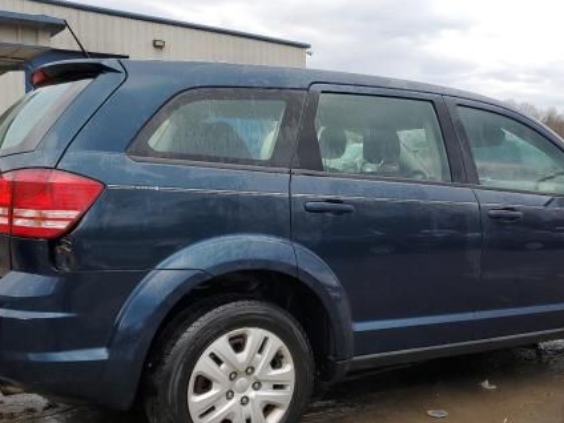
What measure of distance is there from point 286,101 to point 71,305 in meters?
1.40

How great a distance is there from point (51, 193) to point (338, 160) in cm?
139

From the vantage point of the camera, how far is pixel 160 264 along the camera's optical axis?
9.77 ft

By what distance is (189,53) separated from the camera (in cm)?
2380

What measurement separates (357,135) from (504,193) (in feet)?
3.30

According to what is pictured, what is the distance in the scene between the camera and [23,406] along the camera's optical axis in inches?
158

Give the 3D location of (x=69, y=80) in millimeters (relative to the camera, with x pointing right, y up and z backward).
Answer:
(-985, 607, -3389)

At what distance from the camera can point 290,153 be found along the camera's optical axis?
3.40 meters

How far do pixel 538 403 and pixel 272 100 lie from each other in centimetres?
239

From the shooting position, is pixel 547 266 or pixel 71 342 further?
pixel 547 266

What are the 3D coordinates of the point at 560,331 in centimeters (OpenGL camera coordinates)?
(176, -76, -432)

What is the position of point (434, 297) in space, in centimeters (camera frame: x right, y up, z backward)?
(82, -46, -373)

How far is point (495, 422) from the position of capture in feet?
12.4

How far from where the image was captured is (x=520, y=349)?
5.27 m

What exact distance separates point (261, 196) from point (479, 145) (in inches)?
59.8

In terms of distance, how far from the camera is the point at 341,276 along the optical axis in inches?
134

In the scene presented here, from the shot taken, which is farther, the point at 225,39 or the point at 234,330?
the point at 225,39

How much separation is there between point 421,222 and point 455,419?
1144 millimetres

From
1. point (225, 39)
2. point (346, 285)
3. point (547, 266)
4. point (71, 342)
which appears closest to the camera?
point (71, 342)

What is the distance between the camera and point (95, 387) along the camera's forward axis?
2.93 m

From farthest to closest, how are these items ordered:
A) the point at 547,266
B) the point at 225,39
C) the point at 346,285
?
the point at 225,39
the point at 547,266
the point at 346,285

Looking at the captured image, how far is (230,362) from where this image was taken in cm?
311

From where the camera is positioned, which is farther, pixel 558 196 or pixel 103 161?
pixel 558 196
